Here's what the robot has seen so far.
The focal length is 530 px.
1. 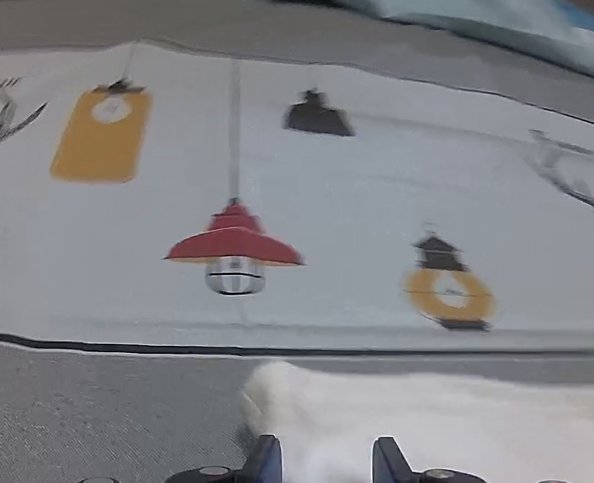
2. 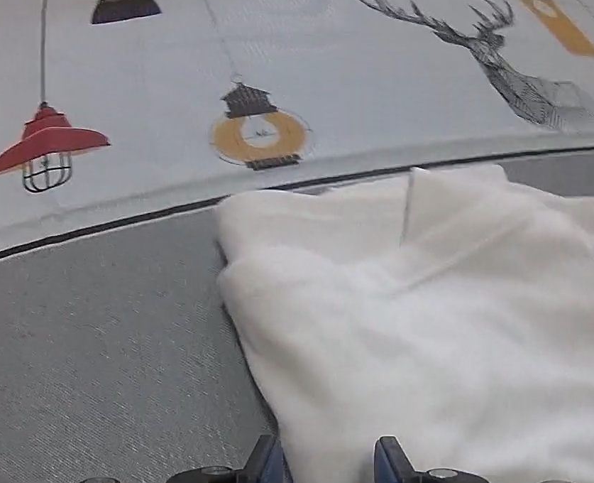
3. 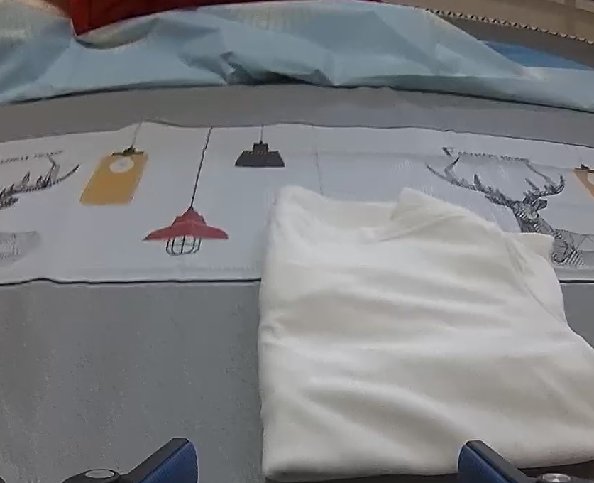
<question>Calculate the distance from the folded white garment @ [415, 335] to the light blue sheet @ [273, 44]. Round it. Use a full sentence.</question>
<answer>The light blue sheet @ [273, 44] lies at a distance from the folded white garment @ [415, 335] of about 25 inches.</answer>
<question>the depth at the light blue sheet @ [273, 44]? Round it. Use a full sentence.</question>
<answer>The estimated depth of the light blue sheet @ [273, 44] from the camera is 33 inches.</answer>
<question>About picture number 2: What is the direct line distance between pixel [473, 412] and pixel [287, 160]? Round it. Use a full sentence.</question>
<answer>In the real scene, pixel [473, 412] and pixel [287, 160] are separated by 7 inches, point to point.</answer>
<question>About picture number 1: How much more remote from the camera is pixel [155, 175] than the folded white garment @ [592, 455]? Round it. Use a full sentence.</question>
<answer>Subtracting the depth of the folded white garment @ [592, 455] from that of pixel [155, 175] gives 4 inches.</answer>
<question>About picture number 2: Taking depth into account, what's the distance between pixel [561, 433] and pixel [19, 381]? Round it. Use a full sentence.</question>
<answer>A straight line from pixel [561, 433] to pixel [19, 381] would be 10 inches long.</answer>
